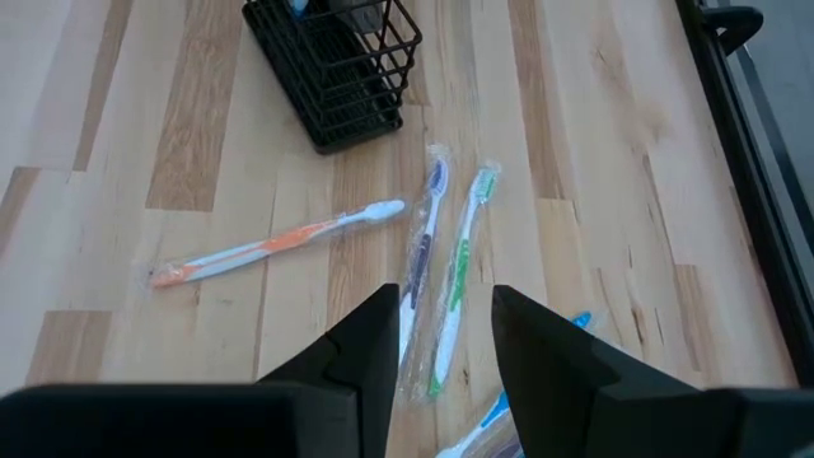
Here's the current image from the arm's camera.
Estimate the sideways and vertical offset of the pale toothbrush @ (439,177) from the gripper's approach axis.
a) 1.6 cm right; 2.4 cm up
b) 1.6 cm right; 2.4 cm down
b
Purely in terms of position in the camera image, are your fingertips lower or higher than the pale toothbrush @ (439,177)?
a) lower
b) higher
a
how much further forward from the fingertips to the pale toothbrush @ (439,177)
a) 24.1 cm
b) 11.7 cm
a
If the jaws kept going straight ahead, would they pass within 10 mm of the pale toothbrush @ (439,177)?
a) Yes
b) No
b
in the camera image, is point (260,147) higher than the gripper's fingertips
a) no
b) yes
b
